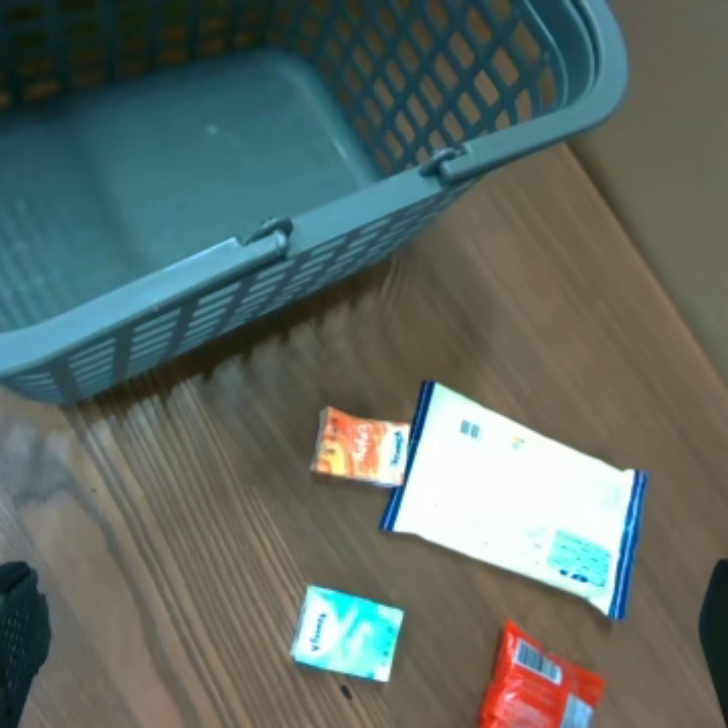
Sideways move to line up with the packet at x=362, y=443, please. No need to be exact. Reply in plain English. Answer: Centering the tool tip on the packet at x=362, y=443 calls for a sideways translation of 1 centimetre left.
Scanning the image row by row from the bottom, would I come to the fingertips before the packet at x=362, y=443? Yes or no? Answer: Yes.
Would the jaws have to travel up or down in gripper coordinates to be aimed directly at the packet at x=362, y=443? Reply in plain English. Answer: In the gripper's own frame, pointing straight at the packet at x=362, y=443 requires the gripper to move down.
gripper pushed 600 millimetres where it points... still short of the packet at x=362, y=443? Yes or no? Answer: No
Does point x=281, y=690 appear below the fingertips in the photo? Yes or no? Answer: Yes.
